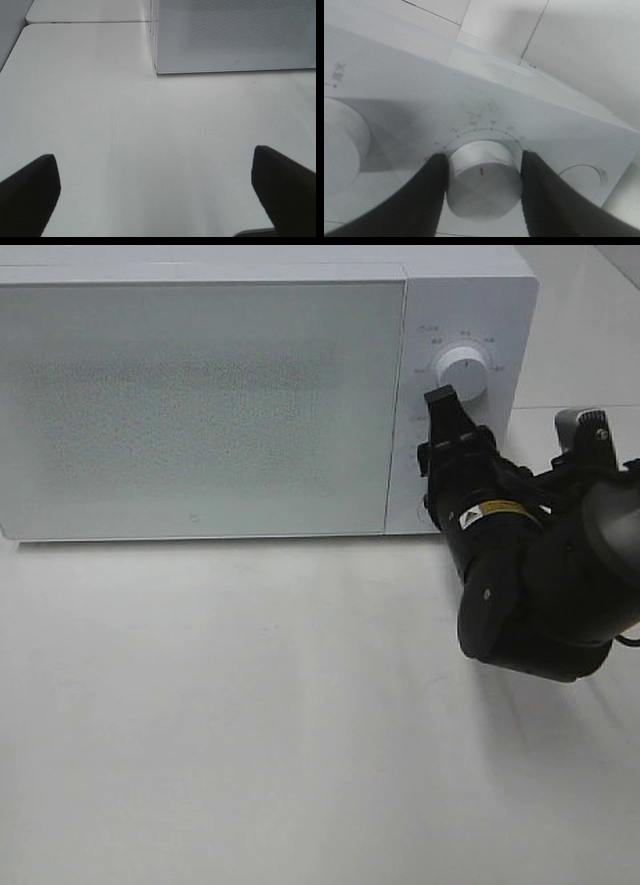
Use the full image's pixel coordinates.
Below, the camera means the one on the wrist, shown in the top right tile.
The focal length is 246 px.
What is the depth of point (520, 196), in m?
0.118
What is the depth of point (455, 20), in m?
0.853
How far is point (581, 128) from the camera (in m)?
0.134
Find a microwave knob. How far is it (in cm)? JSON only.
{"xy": [482, 190], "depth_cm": 11.3}
